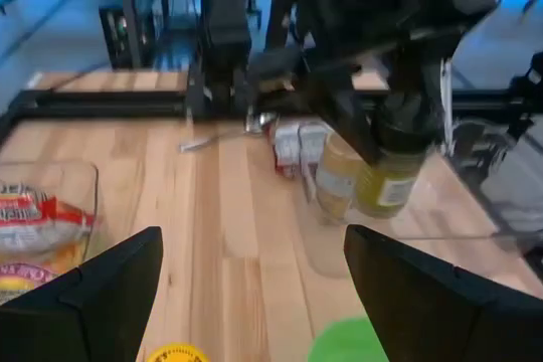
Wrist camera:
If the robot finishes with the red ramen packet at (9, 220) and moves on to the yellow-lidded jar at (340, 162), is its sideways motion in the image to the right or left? right
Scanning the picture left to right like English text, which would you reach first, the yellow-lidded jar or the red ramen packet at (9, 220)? the red ramen packet
